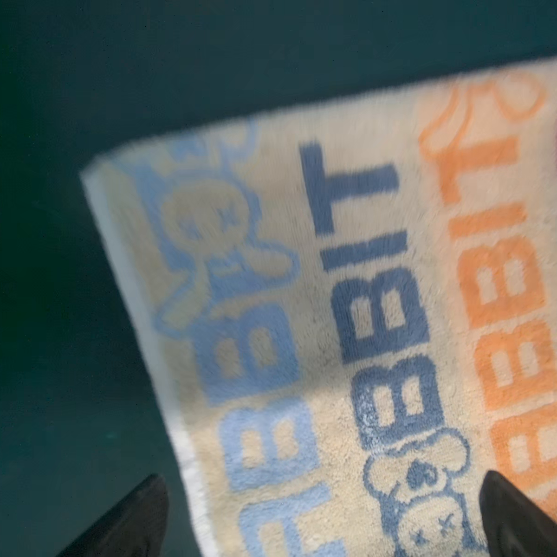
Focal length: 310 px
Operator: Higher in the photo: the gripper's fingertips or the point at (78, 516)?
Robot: the gripper's fingertips
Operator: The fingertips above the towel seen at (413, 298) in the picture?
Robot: no
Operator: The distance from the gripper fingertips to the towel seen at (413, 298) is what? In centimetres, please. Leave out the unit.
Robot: 8.3
